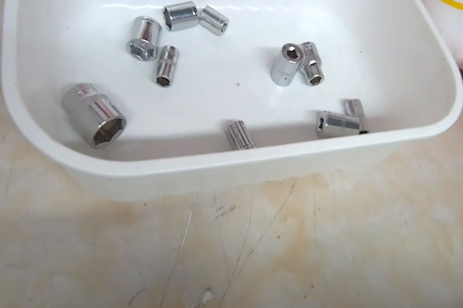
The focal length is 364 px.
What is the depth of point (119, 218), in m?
0.20
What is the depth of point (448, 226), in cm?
25.4
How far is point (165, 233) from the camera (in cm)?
20.1
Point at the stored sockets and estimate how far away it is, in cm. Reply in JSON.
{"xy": [93, 114], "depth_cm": 19.7}
